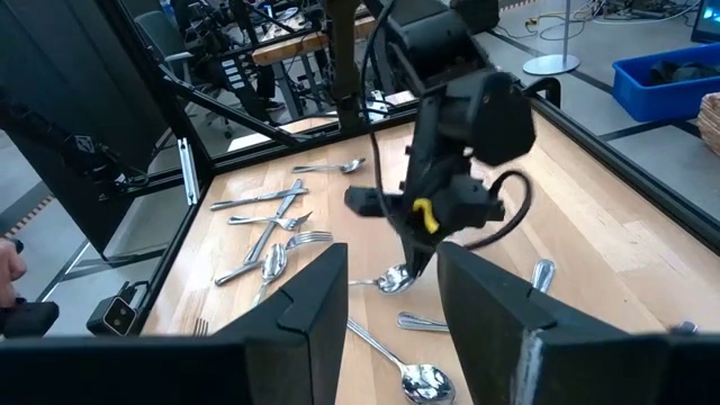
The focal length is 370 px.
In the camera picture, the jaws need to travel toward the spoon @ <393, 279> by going down.
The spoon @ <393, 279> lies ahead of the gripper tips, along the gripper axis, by 30.4 centimetres.
